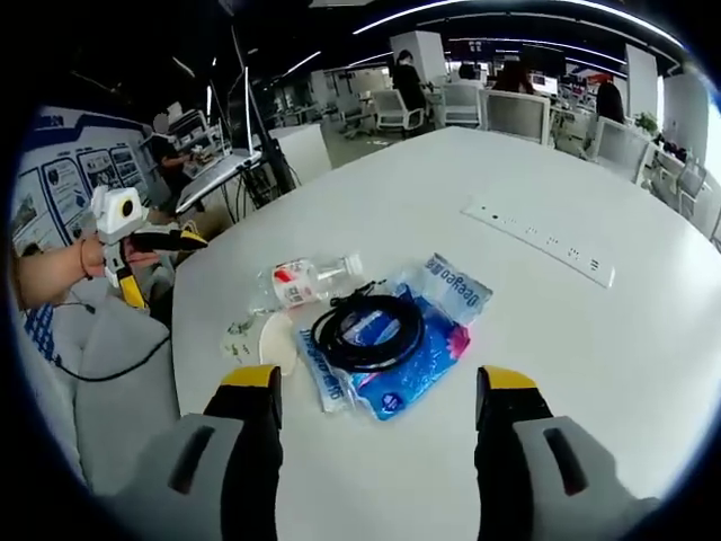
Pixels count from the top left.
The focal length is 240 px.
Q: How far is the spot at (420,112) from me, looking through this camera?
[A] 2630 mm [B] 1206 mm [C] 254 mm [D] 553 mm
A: [A] 2630 mm
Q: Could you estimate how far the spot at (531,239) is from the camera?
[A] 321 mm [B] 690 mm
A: [A] 321 mm
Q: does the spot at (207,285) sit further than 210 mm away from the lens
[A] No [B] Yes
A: [B] Yes
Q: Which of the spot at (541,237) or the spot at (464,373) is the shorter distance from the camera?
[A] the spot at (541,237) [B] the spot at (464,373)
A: [B] the spot at (464,373)
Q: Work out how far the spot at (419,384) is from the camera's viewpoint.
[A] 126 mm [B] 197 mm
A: [B] 197 mm
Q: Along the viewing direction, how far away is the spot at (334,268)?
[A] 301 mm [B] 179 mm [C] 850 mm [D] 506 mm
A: [A] 301 mm
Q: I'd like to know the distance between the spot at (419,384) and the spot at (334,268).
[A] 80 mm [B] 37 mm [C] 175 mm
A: [C] 175 mm
